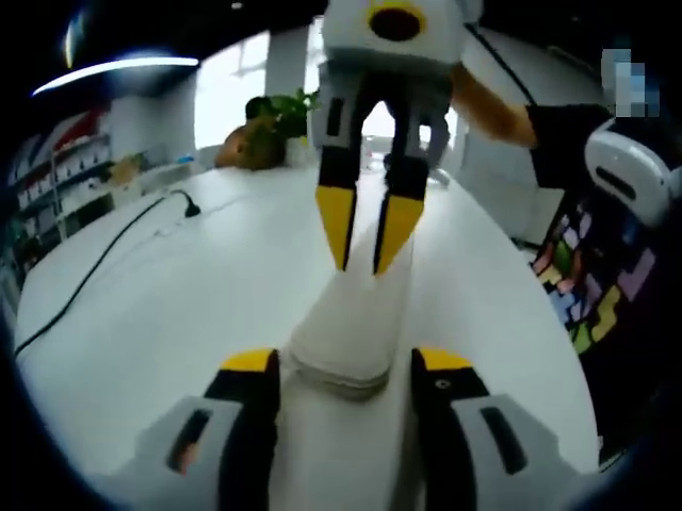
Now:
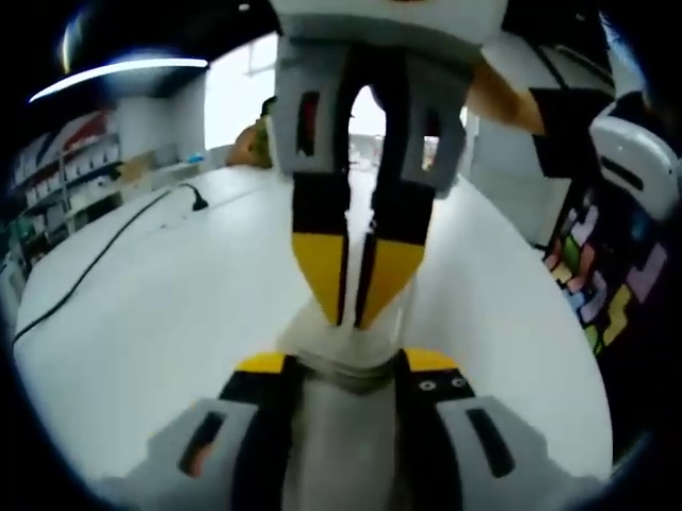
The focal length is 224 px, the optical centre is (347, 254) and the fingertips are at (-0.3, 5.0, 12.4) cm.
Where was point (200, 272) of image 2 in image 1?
[198, 283]
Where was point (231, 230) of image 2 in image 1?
[225, 236]
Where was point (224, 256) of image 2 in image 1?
[220, 266]
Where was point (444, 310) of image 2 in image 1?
[436, 312]
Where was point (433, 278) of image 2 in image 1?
[425, 280]
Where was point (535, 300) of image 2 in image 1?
[521, 300]
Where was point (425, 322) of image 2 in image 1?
[418, 324]
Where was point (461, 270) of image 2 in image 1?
[451, 271]
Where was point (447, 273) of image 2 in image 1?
[437, 274]
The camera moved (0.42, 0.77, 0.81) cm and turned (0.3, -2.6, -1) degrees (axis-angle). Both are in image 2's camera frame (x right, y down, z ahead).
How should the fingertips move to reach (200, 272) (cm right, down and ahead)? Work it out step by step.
Same point in image 1: (198, 283)
Lens distortion: too large to triangulate
Estimated depth ≈ 19.2 cm
Right of the camera ≈ -14.9 cm
Down from the camera ≈ 1.8 cm
Offset = (right, down, depth) − fingertips = (-14.9, 1.8, 19.2) − (-0.3, 5.0, 12.4) = (-14.6, -3.2, 6.8) cm
Between the fingers? no
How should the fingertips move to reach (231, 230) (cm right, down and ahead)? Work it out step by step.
Same point in image 1: (225, 236)
Lens distortion: too large to triangulate
Estimated depth ≈ 28.3 cm
Right of the camera ≈ -16.2 cm
Down from the camera ≈ -3.3 cm
Offset = (right, down, depth) − fingertips = (-16.2, -3.3, 28.3) − (-0.3, 5.0, 12.4) = (-15.9, -8.3, 15.9) cm
Between the fingers? no
